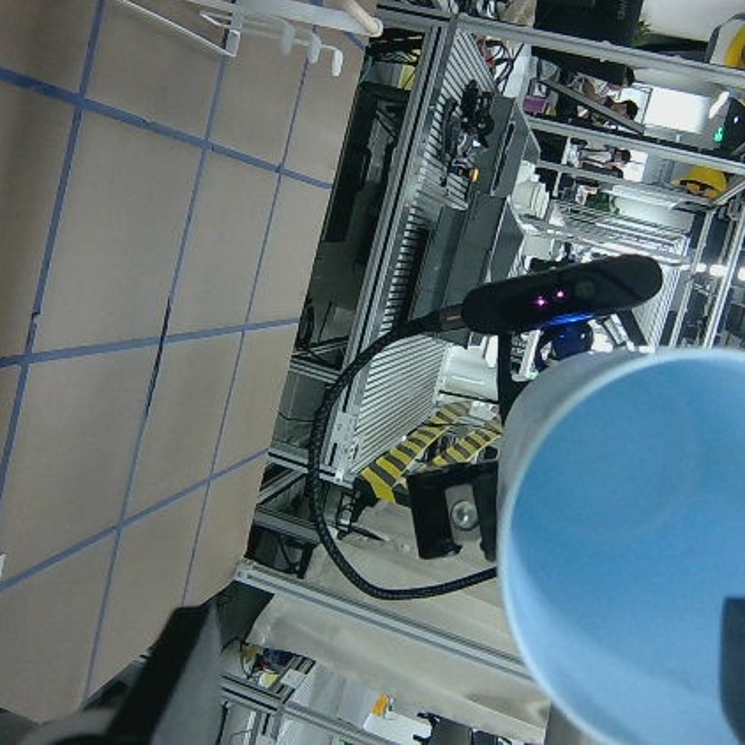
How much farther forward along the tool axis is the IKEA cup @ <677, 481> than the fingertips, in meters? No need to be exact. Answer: 0.13 m
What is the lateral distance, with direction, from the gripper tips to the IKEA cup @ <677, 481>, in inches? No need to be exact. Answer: right 3 in
